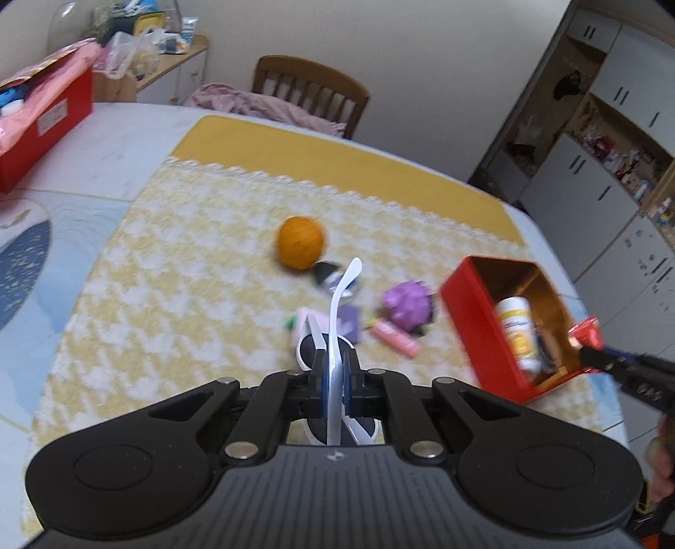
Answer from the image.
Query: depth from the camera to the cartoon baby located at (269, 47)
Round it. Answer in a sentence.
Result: This photo doesn't show any cartoon baby.
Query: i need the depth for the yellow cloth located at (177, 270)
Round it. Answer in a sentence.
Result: Its depth is about 11 inches.
